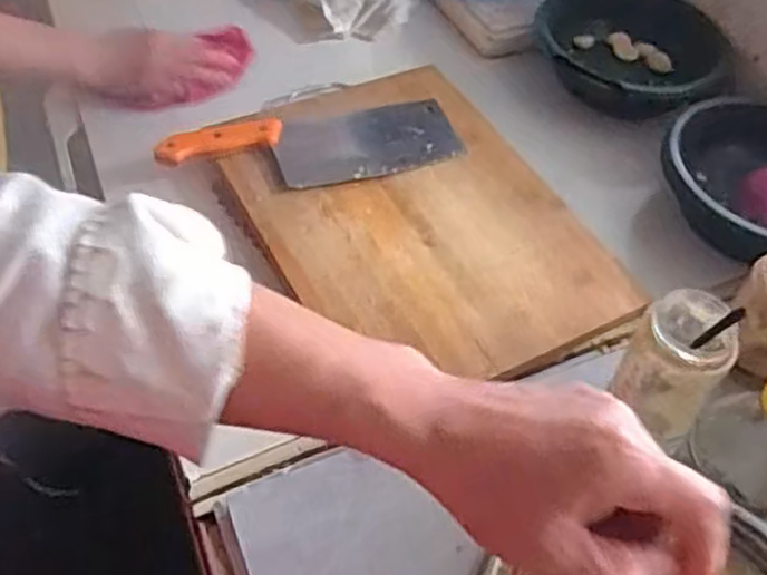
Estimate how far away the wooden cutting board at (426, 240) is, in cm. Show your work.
Opposite edges: (292, 103), (538, 369)
Actual span ~ 34.1 cm
Span in the image = sqrt((538 - 292)**2 + (369 - 103)**2) = 362 px
Focal length ~ 830 px
Depth = focal length * actual span / span in the image = 830 * 34.1 / 362 = 78.2 cm
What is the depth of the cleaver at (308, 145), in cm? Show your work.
Opposite edges: (160, 163), (453, 129)
Actual span ~ 28.9 cm
Span in the image = sqrt((453 - 160)**2 + (163 - 129)**2) = 295 px
Depth = focal length * actual span / span in the image = 830 * 28.9 / 295 = 81.3 cm
